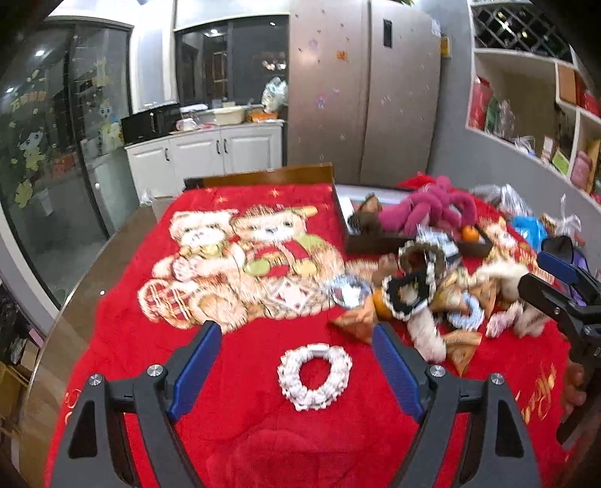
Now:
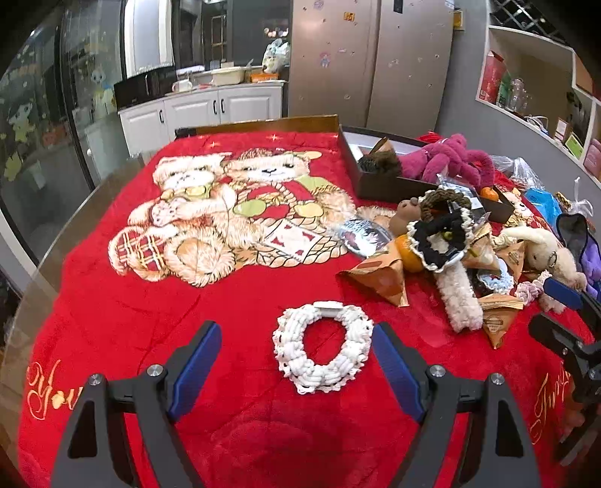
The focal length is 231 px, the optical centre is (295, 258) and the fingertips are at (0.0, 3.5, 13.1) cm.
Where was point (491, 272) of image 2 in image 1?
[460, 311]
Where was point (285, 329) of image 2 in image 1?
[286, 365]
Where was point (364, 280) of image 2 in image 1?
[347, 328]
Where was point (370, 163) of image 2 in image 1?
[357, 223]
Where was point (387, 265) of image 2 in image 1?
[361, 320]
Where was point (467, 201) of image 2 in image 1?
[441, 250]
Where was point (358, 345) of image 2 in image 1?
[339, 376]
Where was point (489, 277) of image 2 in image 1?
[457, 316]
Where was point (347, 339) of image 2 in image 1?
[331, 372]
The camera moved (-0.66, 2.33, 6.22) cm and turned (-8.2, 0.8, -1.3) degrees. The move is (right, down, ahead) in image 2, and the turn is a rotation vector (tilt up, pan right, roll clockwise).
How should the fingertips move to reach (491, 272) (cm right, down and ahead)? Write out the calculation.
Match in image 1: (460, 311)
Lens distortion: too large to triangulate
Depth by eye ≈ 18.3 cm
Right of the camera ≈ 21.4 cm
Down from the camera ≈ 1.5 cm
Offset = (right, down, depth) − fingertips = (21.4, 1.5, 18.3) − (0.0, 3.5, 13.1) = (21.4, -2.0, 5.2) cm
Between the fingers? no
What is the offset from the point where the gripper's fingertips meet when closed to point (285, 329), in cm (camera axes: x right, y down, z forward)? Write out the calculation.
Match in image 1: (286, 365)
Lens distortion: small
With the camera's turn undone = (286, 365) rotated by (8.2, -0.8, 1.3) degrees = (281, 327)
Parallax in x = 281 − 285 = -4 px, too small to triangulate
Depth by eye ≈ 14.4 cm
Right of the camera ≈ -0.6 cm
Down from the camera ≈ 4.6 cm
Offset = (right, down, depth) − fingertips = (-0.6, 4.6, 14.4) − (0.0, 3.5, 13.1) = (-0.6, 1.1, 1.3) cm
Between the fingers? maybe
